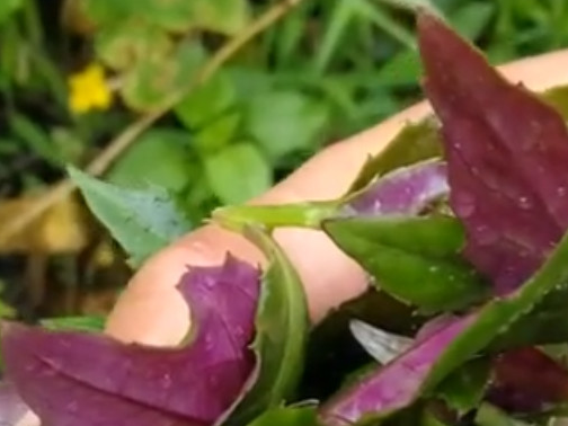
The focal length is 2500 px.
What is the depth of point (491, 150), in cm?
30.2
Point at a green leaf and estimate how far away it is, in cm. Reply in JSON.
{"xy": [275, 333], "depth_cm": 32.1}
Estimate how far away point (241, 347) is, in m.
0.323
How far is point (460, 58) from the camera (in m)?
0.294
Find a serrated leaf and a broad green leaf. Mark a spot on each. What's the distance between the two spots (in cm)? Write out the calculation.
Serrated leaf: pixel (135, 215), depth: about 36.7 cm
Broad green leaf: pixel (413, 258), depth: about 31.4 cm
Gap in the image plane: about 3.8 cm
Depth gap = 36.7 - 31.4 = 5.3 cm
Straight-line distance = sqrt(gap in the image plane^2 + depth gap^2) = sqrt(3.8^2 + 5.3^2) = 6.5 cm
